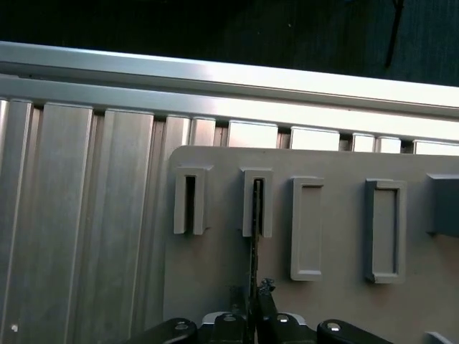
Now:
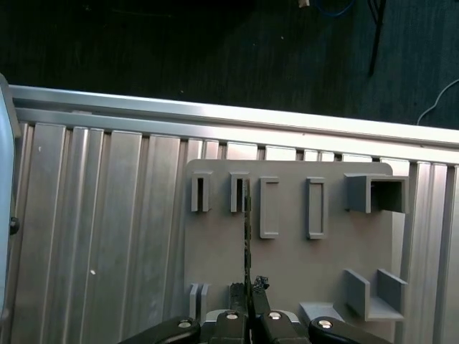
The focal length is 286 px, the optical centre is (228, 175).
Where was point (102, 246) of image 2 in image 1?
[27, 289]
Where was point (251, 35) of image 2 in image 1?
[255, 22]
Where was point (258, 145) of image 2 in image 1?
[279, 125]
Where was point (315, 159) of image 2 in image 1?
[370, 148]
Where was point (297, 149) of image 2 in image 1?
[342, 132]
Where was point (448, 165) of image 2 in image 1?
out of view
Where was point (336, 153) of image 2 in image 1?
[403, 139]
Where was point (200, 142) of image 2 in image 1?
[186, 120]
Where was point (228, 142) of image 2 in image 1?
[231, 120]
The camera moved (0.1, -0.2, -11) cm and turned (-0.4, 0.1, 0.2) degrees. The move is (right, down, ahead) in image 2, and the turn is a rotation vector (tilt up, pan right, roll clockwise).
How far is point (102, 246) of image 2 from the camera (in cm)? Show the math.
In image 1: (27, 289)
Lens distortion: small
Corrected for the turn = (27, 289) rotated by (0.4, -0.1, -0.2) degrees = (27, 288)
Disparity in x = 27 - 102 = -75 px
Pixels from centre = 27 - 228 = -201 px
Depth = (focal length * move right - pixels from centre * move ahead) / disparity = (286 * 0.1 - (-201) * (-11)) / (-75) = (28.6 - 2211) / (-75) = -2182.4 / (-75) = 29.1 cm
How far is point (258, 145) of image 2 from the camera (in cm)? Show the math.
In image 1: (279, 125)
Lens distortion: small
Corrected for the turn = (279, 125) rotated by (0.4, -0.1, -0.2) degrees = (278, 123)
Disparity in y = 123 - 145 = -22 px
Pixels from centre = 123 - 175 = -52 px
Depth = (focal length * move down - pixels from centre * move ahead) / disparity = (286 * (-0.2) - (-52) * (-11)) / (-22) = (-57.2 - 572) / (-22) = -629.2 / (-22) = 28.6 cm
